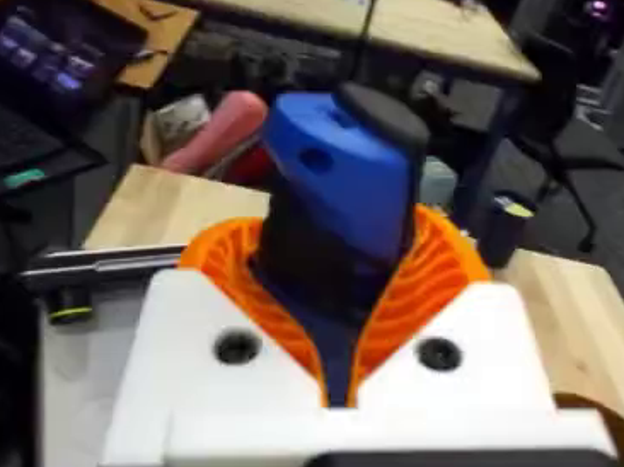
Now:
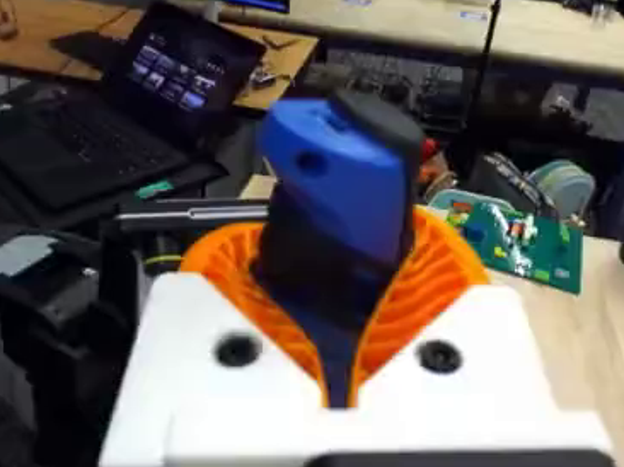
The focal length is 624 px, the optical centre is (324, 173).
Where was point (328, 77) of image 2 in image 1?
[206, 48]
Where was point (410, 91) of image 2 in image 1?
[287, 65]
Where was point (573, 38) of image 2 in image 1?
[443, 29]
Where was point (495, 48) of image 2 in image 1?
[372, 35]
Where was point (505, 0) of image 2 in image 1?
out of view
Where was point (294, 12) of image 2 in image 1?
out of view
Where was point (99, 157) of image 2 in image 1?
out of view
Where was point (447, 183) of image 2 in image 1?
hidden
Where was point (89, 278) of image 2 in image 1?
out of view
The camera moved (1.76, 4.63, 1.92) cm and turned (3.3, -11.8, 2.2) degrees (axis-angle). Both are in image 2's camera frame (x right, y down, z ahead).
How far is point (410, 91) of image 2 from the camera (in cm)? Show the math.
Same point in image 1: (287, 65)
Lens distortion: small
Corrected for the turn = (287, 65) rotated by (-3.3, 11.8, -2.2) degrees = (413, 100)
Shift in y = 100 - 91 = 9 px, too small to triangulate
Estimated depth: about 306.7 cm
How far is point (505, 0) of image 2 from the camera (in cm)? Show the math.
Same point in image 1: out of view, so can't triangulate
Estimated depth: about 281.1 cm
